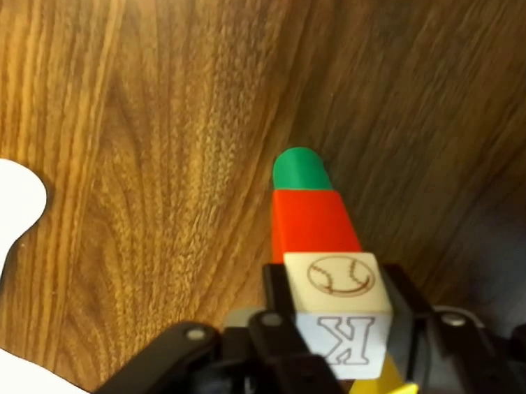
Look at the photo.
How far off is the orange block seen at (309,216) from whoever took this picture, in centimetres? approximately 20.5 centimetres
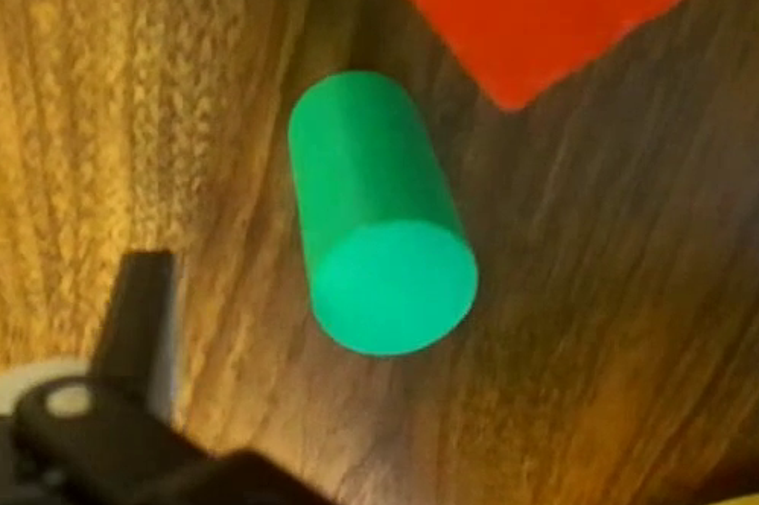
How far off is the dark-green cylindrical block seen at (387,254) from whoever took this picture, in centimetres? approximately 18.4 centimetres
